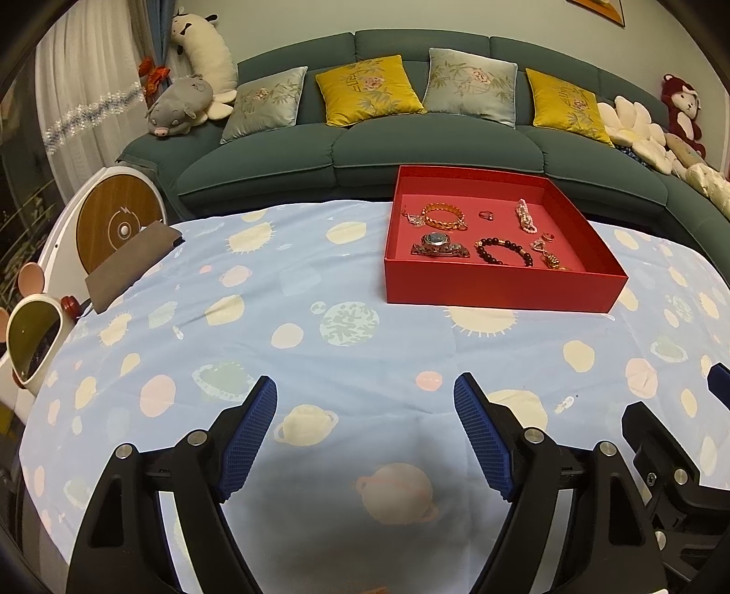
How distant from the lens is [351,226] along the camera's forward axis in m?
0.36

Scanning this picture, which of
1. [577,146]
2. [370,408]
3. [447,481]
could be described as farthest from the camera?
[577,146]

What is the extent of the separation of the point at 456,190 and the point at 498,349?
28.0 centimetres

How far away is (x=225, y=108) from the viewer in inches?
41.62

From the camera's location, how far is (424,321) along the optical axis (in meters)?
0.24

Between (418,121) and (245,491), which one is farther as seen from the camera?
(418,121)

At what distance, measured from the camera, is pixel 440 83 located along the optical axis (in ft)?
3.03

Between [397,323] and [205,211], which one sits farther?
[205,211]

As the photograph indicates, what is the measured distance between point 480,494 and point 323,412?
121mm

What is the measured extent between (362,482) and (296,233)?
0.31 m

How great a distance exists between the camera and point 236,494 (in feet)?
0.48

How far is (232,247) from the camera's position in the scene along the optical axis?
0.35 meters

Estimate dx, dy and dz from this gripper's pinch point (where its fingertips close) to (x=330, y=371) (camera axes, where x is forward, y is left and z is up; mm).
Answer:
(83, 28, -15)

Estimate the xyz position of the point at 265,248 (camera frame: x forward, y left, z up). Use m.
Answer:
(0.341, 0.129, 0.075)

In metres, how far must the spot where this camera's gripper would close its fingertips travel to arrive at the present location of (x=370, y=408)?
0.07

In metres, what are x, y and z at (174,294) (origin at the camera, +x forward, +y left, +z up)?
(0.304, 0.248, 0.016)

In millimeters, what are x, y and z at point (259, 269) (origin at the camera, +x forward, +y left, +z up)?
(314, 126, 44)

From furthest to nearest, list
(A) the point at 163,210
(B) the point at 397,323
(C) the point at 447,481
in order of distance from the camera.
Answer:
(A) the point at 163,210 → (B) the point at 397,323 → (C) the point at 447,481

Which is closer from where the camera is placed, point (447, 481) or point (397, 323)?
point (447, 481)

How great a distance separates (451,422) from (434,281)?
11.3 cm

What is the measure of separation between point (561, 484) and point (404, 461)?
12.0 cm

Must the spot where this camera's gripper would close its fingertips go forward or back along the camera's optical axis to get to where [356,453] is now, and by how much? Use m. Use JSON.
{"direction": "forward", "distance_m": 0.036}

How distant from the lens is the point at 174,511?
0.13 metres

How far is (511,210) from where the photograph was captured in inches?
14.27

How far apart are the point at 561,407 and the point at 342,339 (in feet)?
0.61

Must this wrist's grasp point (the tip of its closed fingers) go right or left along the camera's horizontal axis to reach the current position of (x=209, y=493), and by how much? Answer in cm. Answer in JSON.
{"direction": "left", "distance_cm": 3.6}

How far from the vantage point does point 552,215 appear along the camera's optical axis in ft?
1.12
